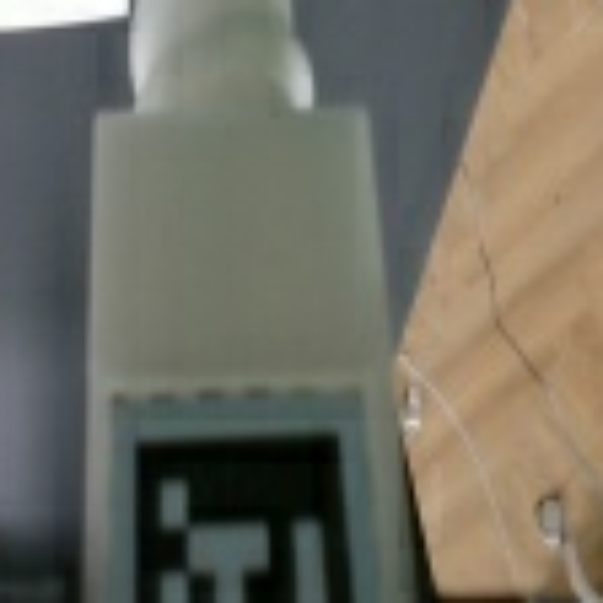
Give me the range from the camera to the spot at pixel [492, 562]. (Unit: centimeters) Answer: 237.6cm, roughly.
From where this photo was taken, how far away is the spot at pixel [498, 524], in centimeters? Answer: Roughly 228.9cm from the viewpoint.
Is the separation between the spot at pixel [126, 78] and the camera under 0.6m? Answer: Yes
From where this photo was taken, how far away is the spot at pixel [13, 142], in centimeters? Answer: The spot at pixel [13, 142] sits about 29.5cm away.
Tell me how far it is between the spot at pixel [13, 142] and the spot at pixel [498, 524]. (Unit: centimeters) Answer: Looks like 211.0cm.
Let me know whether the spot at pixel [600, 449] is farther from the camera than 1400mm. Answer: Yes
